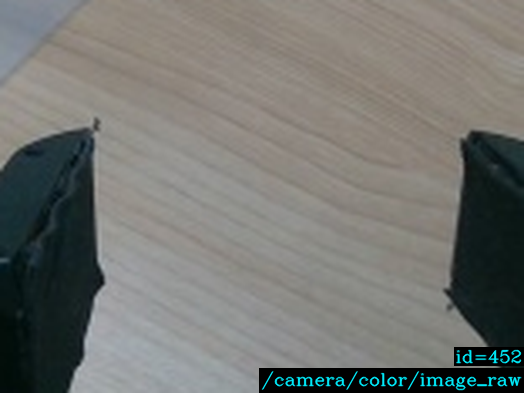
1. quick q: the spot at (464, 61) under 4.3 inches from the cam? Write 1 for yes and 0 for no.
0
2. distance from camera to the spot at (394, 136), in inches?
I'd estimate 8.7 inches.
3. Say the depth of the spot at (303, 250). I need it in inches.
Estimated at 7.8 inches.
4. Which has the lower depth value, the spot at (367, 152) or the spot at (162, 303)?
The spot at (162, 303) is closer.
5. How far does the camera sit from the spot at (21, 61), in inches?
Somewhere near 8.8 inches.
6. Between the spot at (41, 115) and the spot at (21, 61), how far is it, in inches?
Around 0.9 inches.
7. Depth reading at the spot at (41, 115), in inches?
Roughly 8.4 inches from the viewpoint.
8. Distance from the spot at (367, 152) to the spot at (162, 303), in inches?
Close to 2.9 inches.
